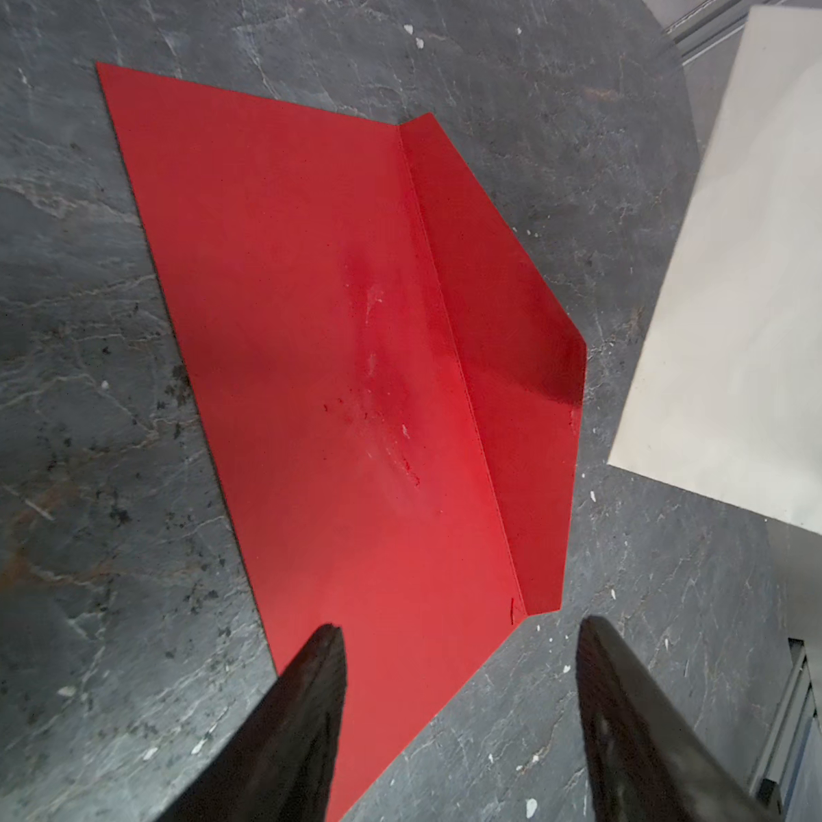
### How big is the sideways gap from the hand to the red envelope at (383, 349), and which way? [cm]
2.9 centimeters left.

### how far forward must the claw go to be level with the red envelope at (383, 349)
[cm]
About 10.8 centimeters along the axis.

